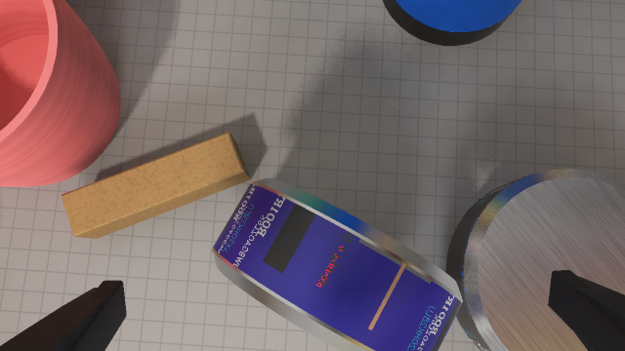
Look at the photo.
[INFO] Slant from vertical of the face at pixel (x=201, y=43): 90°
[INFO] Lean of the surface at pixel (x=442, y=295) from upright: 45°
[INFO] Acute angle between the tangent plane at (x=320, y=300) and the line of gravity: 88°
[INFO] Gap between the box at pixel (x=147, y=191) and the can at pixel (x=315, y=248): 1.4 centimetres
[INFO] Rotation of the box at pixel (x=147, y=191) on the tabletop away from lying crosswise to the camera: 21°
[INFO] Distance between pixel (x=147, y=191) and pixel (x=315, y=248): 9.4 centimetres
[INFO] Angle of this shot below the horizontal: 81°
